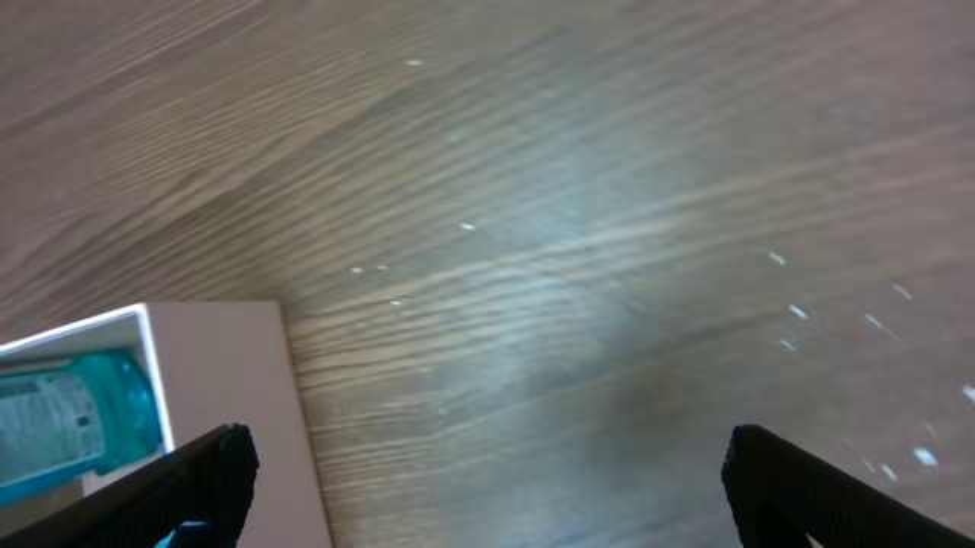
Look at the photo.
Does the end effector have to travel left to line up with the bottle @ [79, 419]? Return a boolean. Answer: True
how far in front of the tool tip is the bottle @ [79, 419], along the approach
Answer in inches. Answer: About 6.0 inches.
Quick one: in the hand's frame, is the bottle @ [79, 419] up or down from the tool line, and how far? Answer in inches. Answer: 5.0 inches down.
